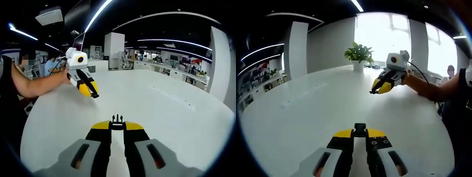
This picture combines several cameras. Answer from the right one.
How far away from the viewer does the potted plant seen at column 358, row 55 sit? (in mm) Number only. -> 804
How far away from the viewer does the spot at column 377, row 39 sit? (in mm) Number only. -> 1873
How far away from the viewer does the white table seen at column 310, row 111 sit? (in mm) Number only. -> 206
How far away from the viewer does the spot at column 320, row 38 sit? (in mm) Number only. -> 2159
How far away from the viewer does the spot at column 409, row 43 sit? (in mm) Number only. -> 1535
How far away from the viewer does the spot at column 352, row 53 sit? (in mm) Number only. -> 861
